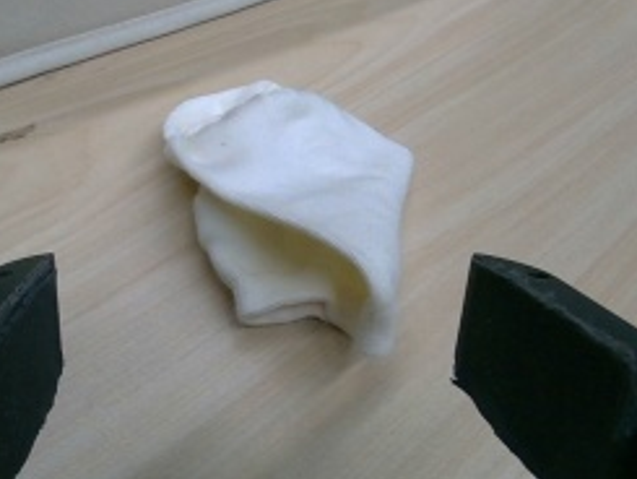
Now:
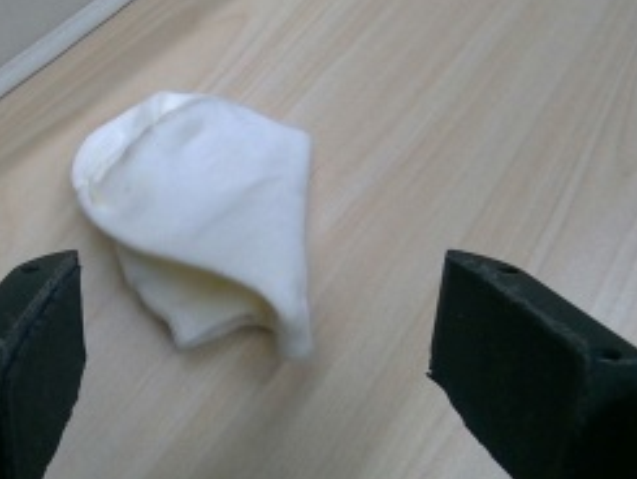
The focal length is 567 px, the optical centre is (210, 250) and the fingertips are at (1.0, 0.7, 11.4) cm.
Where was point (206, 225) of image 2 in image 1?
[302, 194]
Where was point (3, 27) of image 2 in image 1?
out of view
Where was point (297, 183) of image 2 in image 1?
[397, 190]
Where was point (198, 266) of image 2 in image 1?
[290, 225]
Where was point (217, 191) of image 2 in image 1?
[316, 170]
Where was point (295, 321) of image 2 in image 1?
[387, 305]
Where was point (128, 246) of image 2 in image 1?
[215, 192]
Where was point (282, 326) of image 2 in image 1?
[370, 309]
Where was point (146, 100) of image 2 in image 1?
[251, 84]
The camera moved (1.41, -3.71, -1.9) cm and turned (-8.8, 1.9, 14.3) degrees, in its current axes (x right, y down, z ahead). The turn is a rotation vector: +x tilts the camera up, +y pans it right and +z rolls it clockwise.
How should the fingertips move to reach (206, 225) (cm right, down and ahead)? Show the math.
Match in image 1: (302, 194)
Lens distortion: small
Without the rotation = (302, 194) rotated by (8.8, -1.9, -14.3) degrees = (257, 86)
Shift in y = 86 - 225 = -139 px
Pixels from centre = 86 - 250 = -164 px
Depth = (focal length * move down - pixels from centre * move ahead) / shift = (567 * (-3.71) - (-164) * (-1.9)) / (-139) = (-2103.57 - 311.6) / (-139) = -2415.17 / (-139) = 17.4 cm
Right of the camera = (x - centre x) * depth / focal length = (206 - 210) * 17.4 / 567 = -0.1 cm
Down from the camera = (y - centre y) * depth / focal length = (225 - 250) * 17.4 / 567 = -0.8 cm
Offset = (right, down, depth) - fingertips = (-0.1, -0.8, 17.4) - (1.0, 0.7, 11.4) = (-1.1, -1.5, 6.0) cm
Between the fingers? no
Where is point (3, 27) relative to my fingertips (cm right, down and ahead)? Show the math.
Match in image 1: out of view, so can't triangulate
Depth by eye ~ 21.9 cm
Right of the camera = (x - centre x) * depth / focal length = (3 - 210) * 21.9 / 567 = -8.0 cm
Down from the camera = (y - centre y) * depth / focal length = (27 - 250) * 21.9 / 567 = -8.6 cm
Offset = (right, down, depth) - fingertips = (-8.0, -8.6, 21.9) - (1.0, 0.7, 11.4) = (-9.0, -9.3, 10.5) cm
Between the fingers? no
